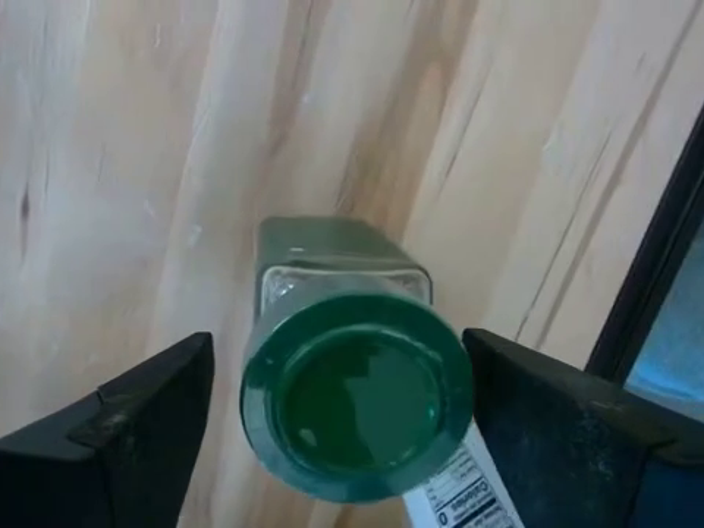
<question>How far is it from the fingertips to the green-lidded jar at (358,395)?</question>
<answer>About 0.025 m.</answer>
